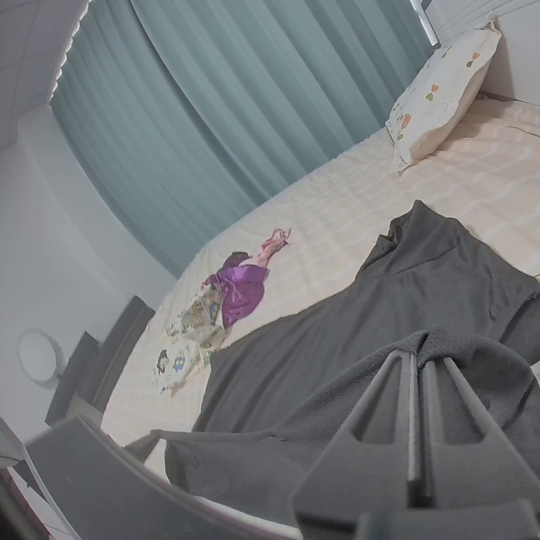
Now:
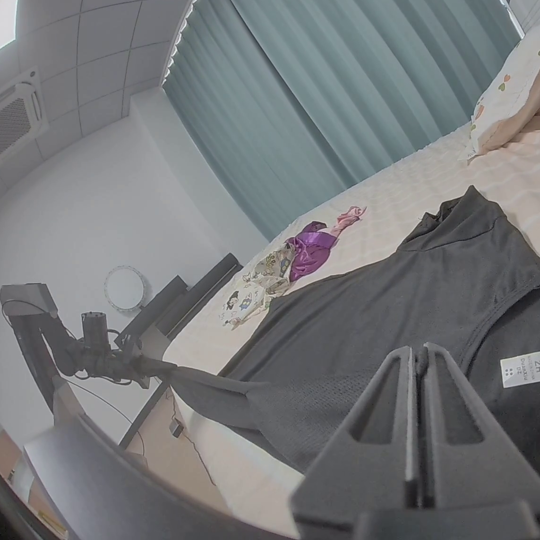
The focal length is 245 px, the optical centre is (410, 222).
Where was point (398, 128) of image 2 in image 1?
[307, 137]
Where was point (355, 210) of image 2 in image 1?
[279, 233]
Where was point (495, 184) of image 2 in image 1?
[439, 197]
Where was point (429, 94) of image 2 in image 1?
[338, 101]
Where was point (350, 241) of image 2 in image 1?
[285, 271]
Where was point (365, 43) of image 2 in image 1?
[271, 47]
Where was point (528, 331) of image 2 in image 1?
[533, 338]
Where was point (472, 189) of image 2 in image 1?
[419, 203]
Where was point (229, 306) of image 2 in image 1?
[161, 370]
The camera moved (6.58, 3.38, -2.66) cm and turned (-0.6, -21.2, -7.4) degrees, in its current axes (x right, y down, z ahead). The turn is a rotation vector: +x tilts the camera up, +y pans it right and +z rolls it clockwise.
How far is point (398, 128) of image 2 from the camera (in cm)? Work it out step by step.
Match in image 1: (307, 137)
Lens distortion: too large to triangulate
Depth by eye ≈ 164.2 cm
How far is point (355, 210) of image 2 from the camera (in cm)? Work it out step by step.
Match in image 1: (279, 233)
Lens distortion: too large to triangulate
Depth by eye ≈ 81.8 cm
